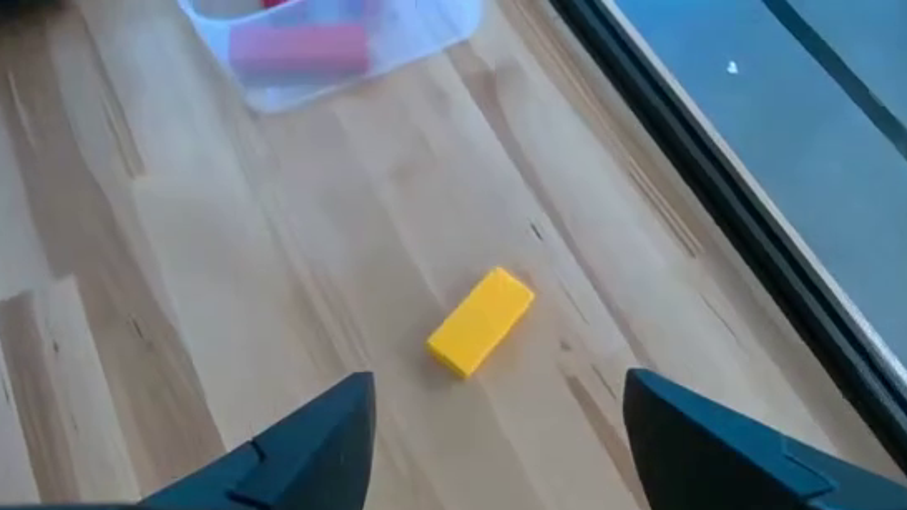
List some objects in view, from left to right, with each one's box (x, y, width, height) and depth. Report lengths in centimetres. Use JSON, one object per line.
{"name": "clear plastic container", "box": [178, 0, 304, 111], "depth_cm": 34.9}
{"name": "red block", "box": [229, 23, 141, 52], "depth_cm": 34.8}
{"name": "yellow block", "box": [427, 267, 108, 110], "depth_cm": 30.1}

